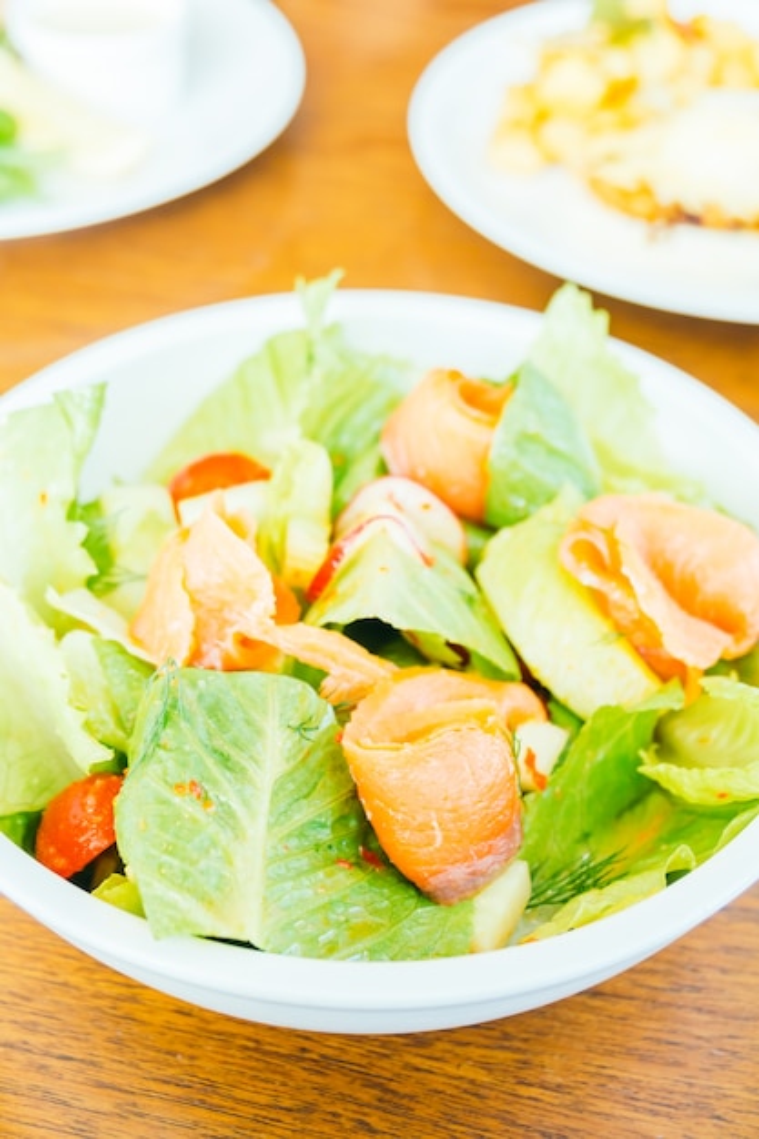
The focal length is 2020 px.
I need the width of the rolled salmon piece @ (441, 776). Answer in inches. Format: JSON
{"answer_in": 1.7}
Width of the smoked salmon slice @ (239, 612) greater than 2.4 inches? Format: JSON
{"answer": false}
Set the gripper width for the green lettuce leaf @ (263, 826): how wide is it? Answer in inches. Format: JSON
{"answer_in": 2.8}
Guess how far the dill sprig @ (576, 879) is from the lens. Answer in inches. Format: JSON
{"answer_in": 22.0}
